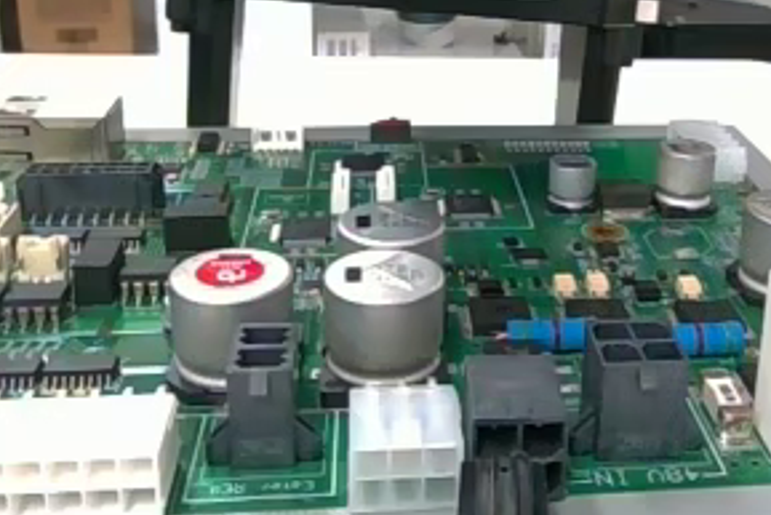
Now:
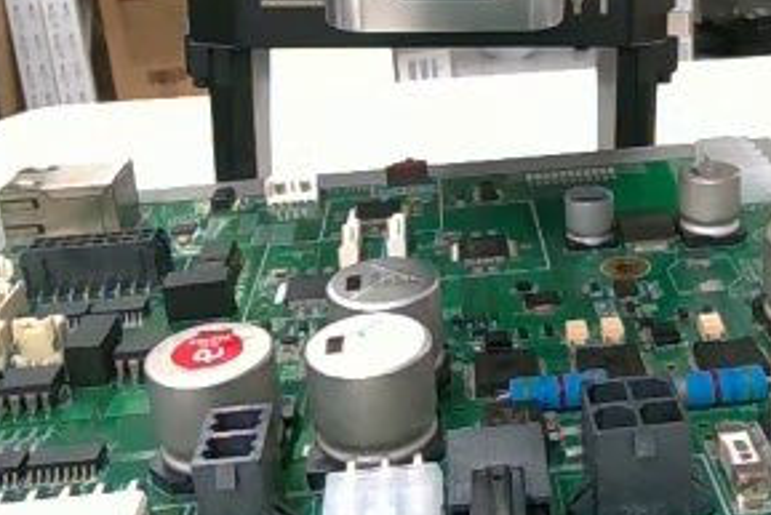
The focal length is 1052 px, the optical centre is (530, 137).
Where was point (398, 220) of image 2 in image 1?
[387, 172]
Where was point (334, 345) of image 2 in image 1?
[352, 274]
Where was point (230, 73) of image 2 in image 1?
[212, 20]
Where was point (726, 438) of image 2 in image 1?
[712, 383]
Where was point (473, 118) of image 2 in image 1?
[408, 98]
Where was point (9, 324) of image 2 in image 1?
[13, 241]
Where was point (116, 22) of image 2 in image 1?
out of view
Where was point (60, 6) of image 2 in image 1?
out of view
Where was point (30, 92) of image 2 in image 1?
out of view
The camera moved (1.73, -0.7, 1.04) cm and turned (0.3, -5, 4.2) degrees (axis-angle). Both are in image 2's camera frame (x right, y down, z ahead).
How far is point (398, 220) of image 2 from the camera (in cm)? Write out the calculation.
Match in image 1: (387, 172)
Lens distortion: small
Without the rotation = (387, 172) rotated by (-0.3, 5, -4.2) degrees = (483, 184)
Shift in x = 483 - 398 = 85 px
Pixels from centre = 483 - 530 = -47 px
Depth = (focal length * move right - pixels from centre * move ahead) / shift = (1052 * 1.73 - (-47) * 1.04) / 85 = (1819.96 - (-48.88)) / 85 = 1868.84 / 85 = 22.0 cm
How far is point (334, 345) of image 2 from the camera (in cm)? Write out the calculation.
Match in image 1: (352, 274)
Lens distortion: small
Without the rotation = (352, 274) rotated by (-0.3, 5, -4.2) degrees = (456, 287)
Shift in x = 456 - 334 = 122 px
Pixels from centre = 456 - 530 = -74 px
Depth = (focal length * move right - pixels from centre * move ahead) / shift = (1052 * 1.73 - (-74) * 1.04) / 122 = (1819.96 - (-76.96)) / 122 = 1896.92 / 122 = 15.5 cm
